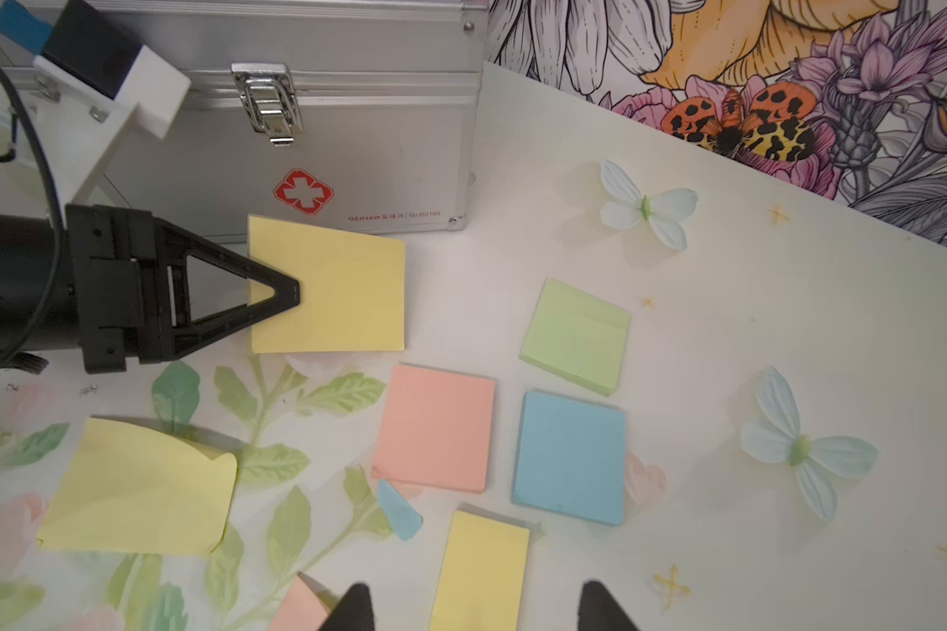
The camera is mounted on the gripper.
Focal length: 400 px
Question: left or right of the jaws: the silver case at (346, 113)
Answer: left

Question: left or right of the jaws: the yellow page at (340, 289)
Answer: left

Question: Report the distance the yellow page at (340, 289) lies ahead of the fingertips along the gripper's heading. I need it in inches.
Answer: 8.3

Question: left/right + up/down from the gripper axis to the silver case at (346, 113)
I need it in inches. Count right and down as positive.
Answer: -3.1, -4.2

